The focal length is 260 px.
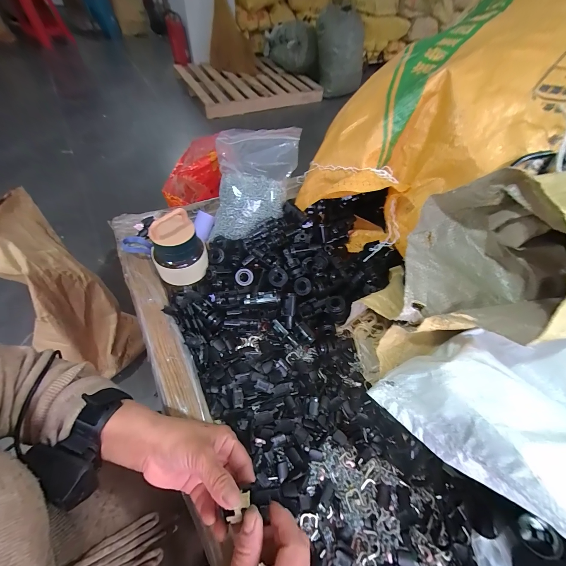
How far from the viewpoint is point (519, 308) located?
288 mm

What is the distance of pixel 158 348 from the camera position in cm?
35.6

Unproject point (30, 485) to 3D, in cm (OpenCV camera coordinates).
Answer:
(-19.2, 15.4, 19.6)

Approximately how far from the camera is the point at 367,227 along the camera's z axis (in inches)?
20.00

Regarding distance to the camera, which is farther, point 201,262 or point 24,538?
point 201,262

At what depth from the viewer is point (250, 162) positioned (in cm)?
45.0

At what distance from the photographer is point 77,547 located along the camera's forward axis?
23.3 cm

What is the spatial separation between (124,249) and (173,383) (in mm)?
249

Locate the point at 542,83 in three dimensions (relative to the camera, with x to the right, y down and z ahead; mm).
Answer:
(372, -286, 368)

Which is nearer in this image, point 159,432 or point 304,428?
point 159,432

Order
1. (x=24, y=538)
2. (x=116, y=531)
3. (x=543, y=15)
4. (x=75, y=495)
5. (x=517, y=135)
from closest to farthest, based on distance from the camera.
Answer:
1. (x=24, y=538)
2. (x=75, y=495)
3. (x=116, y=531)
4. (x=517, y=135)
5. (x=543, y=15)

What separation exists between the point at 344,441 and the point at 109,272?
56.67 inches

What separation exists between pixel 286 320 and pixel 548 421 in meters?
0.31

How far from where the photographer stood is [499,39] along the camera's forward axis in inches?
15.48

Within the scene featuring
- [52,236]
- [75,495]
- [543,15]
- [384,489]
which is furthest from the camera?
[52,236]

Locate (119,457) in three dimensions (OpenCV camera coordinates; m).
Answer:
(-0.156, 0.167, 0.246)

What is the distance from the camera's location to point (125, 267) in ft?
1.43

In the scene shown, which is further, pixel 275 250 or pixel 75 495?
pixel 275 250

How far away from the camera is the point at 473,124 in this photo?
364 mm

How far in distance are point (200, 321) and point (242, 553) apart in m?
0.25

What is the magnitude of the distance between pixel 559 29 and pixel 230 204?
22.27 inches

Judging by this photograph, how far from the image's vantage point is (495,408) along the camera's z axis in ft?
0.88

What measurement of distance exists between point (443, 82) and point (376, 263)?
0.912 ft
